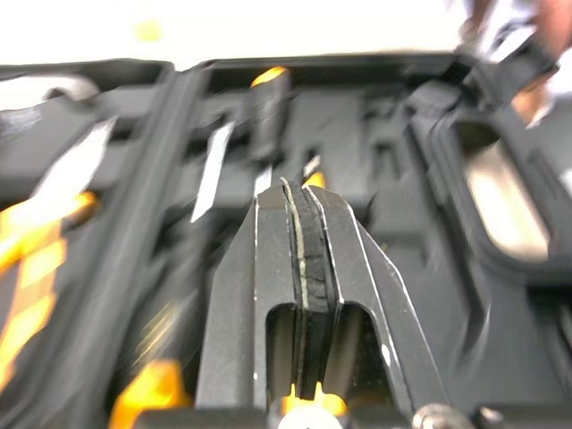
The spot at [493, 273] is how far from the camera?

around 0.136m

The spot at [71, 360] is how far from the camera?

around 0.119m

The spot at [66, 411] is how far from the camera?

around 0.109m

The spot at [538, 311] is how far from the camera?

around 0.128m

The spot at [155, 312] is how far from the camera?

around 0.131m

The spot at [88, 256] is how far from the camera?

around 0.148m

